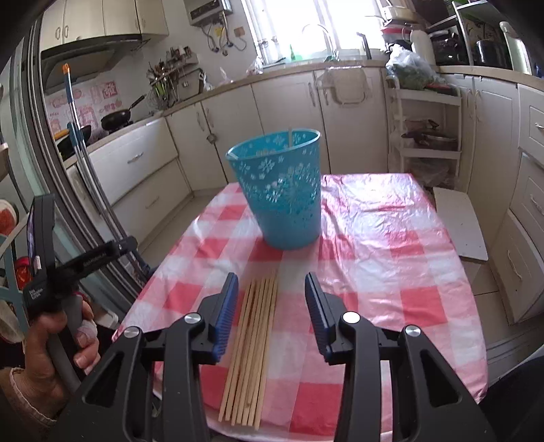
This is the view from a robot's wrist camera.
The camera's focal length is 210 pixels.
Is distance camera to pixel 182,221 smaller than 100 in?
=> Yes
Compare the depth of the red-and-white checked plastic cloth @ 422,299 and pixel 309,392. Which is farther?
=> Probably the red-and-white checked plastic cloth @ 422,299.
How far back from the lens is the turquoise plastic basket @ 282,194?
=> Its depth is about 262 mm.
